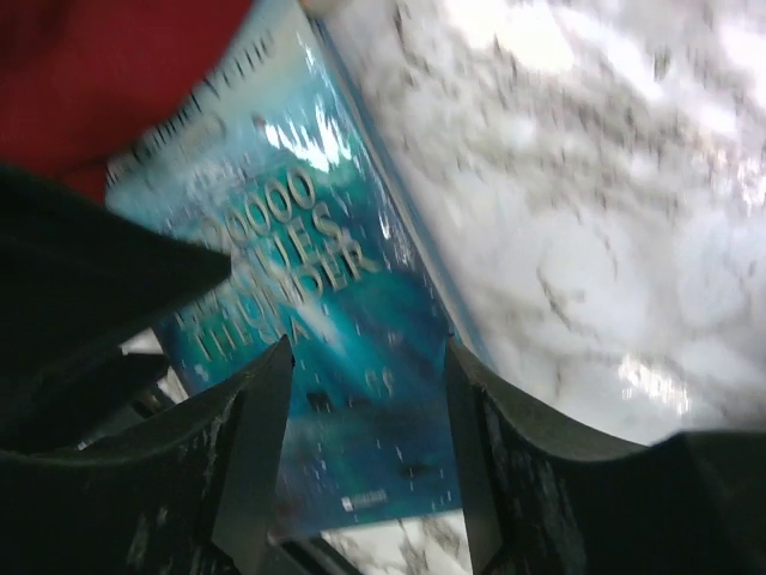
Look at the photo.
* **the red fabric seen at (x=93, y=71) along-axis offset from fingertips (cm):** 7.9
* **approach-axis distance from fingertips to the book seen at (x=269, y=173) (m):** 0.073
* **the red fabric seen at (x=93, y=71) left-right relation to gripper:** left
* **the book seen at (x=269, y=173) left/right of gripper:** left
